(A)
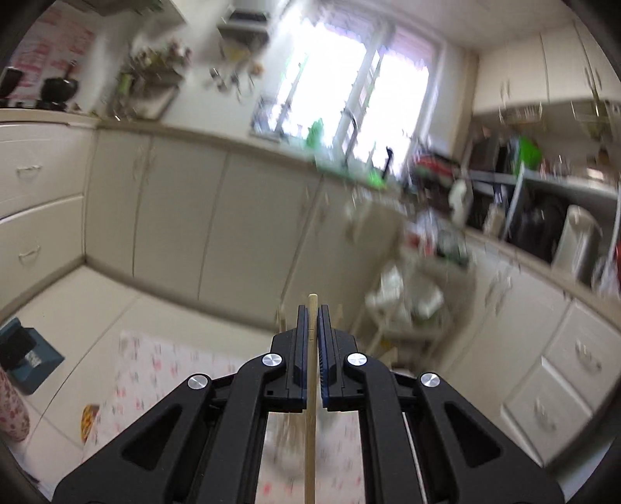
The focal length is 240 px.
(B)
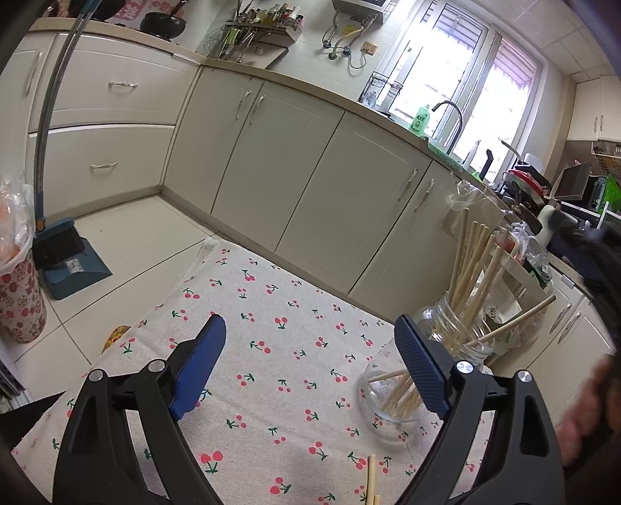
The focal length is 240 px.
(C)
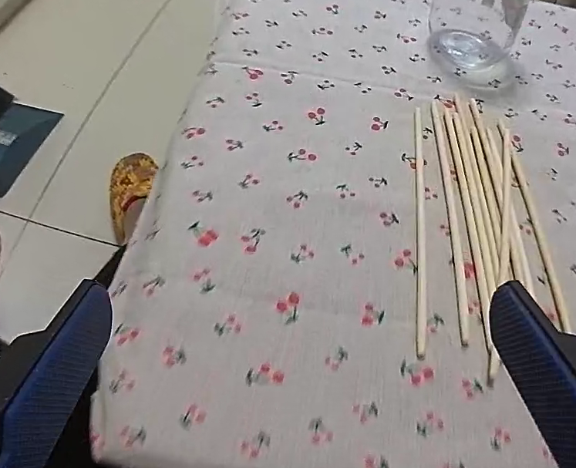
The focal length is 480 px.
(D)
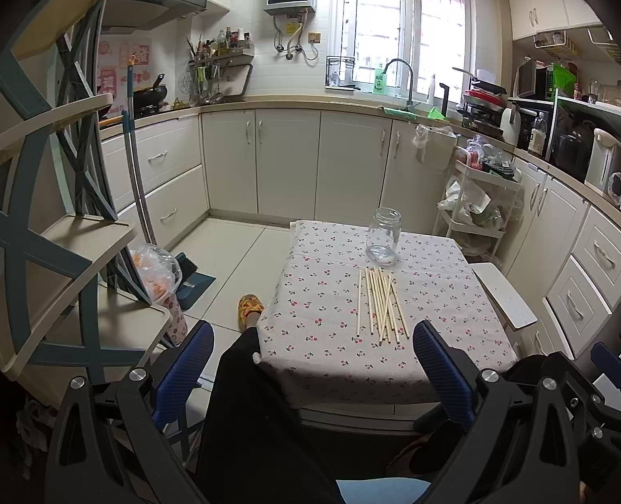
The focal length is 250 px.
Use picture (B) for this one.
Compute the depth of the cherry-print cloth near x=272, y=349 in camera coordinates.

About 202 mm.

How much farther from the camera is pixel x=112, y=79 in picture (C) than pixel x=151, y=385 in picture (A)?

771 mm.

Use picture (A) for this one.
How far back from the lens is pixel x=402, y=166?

About 1556 mm.

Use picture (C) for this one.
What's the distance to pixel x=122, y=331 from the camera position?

About 254 mm.

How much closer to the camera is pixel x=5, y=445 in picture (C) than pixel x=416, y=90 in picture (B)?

1132 mm.

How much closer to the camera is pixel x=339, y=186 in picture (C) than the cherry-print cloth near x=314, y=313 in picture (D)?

157 mm.

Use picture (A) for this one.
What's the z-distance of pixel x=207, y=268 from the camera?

About 977 mm.

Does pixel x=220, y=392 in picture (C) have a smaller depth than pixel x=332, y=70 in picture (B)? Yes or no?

Yes.

